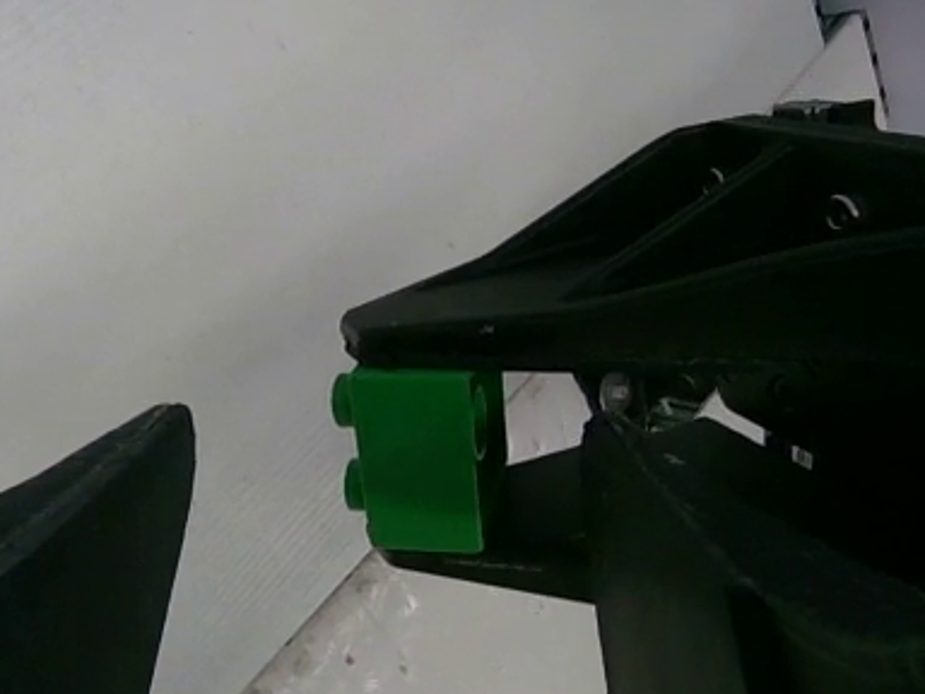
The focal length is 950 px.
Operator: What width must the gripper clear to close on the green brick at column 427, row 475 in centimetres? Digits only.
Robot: 2.4
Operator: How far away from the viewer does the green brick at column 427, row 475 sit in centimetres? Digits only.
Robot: 14.8
